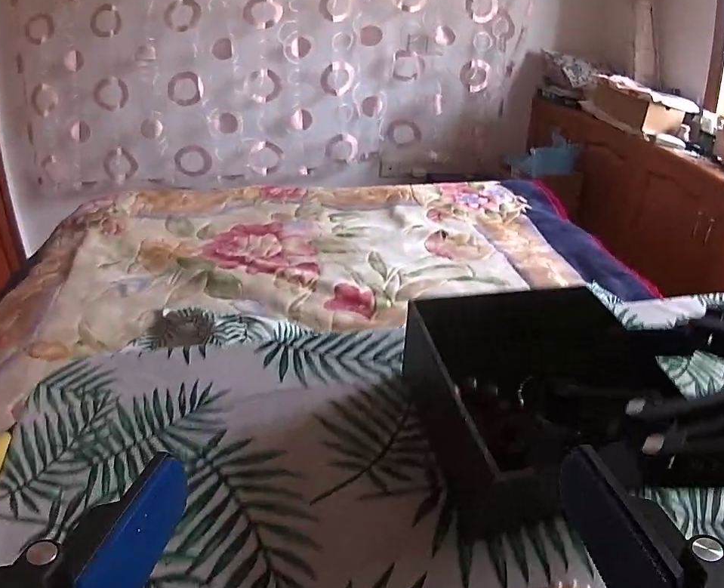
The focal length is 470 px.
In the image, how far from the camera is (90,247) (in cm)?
96.5

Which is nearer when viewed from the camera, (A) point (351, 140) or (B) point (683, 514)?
(B) point (683, 514)

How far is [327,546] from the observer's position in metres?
0.196

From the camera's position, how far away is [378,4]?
66.90 inches

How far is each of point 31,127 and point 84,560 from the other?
87.43 inches

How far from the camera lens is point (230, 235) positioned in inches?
44.28

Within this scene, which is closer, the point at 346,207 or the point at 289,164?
the point at 346,207

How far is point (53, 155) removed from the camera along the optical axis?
1.674 metres

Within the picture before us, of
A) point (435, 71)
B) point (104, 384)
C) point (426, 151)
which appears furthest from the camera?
point (426, 151)

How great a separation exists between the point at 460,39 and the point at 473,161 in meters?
0.606

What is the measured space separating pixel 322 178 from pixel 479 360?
1.900m

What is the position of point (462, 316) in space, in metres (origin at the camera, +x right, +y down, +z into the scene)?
(0.061, 0.013, 0.276)

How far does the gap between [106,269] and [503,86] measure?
1.875m

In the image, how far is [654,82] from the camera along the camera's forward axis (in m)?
1.673

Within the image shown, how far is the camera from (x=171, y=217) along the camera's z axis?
1174 mm

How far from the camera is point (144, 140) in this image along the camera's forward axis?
1.776 metres

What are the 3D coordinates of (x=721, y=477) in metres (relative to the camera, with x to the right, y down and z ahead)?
(0.125, 0.062, 0.116)

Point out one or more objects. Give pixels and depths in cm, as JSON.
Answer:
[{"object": "pale floral quilt", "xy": [255, 255], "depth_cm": 103.2}]
